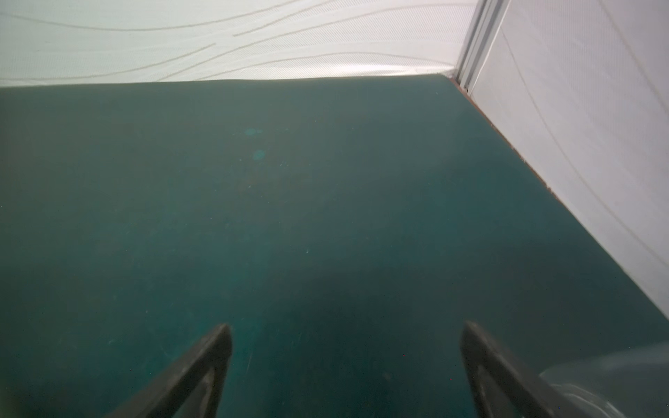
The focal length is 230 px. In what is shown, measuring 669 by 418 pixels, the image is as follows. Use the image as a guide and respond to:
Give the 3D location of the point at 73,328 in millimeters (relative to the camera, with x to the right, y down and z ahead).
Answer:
(-176, 76, 154)

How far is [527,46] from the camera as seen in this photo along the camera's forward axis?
0.333 m

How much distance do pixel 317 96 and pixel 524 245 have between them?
309mm

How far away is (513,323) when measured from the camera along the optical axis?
0.556 ft

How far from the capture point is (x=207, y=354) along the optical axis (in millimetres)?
82

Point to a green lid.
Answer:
(615, 384)

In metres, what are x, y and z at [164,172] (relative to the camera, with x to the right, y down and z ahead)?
(-0.183, -0.030, 0.241)

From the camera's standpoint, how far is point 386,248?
0.201 metres

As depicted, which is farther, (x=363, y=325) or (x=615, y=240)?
(x=615, y=240)

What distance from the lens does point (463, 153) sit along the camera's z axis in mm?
285

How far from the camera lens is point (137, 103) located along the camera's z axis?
31.8 centimetres

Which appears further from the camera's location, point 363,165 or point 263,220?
point 363,165

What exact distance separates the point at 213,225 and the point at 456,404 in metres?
0.215

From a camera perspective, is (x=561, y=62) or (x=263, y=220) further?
(x=561, y=62)

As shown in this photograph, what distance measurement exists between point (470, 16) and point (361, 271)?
0.419 metres

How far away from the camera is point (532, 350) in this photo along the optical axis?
6.26 inches

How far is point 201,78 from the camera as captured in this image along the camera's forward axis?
363 millimetres

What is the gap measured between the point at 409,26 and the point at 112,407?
19.31 inches
